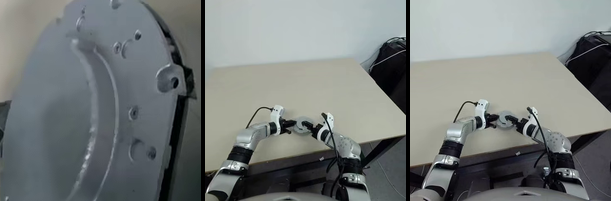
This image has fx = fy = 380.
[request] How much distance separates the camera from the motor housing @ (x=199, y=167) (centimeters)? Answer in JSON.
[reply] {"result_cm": 8.9}
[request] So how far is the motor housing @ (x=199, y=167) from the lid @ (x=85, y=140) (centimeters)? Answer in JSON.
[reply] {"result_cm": 2.9}
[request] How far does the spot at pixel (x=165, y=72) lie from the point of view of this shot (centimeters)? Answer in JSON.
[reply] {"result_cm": 8.4}
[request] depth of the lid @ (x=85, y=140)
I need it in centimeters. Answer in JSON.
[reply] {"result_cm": 10.0}
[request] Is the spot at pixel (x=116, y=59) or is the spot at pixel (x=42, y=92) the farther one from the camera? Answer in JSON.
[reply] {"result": "spot at pixel (x=42, y=92)"}
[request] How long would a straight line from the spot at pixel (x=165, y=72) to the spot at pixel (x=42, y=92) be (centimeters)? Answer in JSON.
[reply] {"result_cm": 5.3}
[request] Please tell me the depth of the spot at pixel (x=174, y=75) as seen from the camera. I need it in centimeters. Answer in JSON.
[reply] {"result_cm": 8.2}
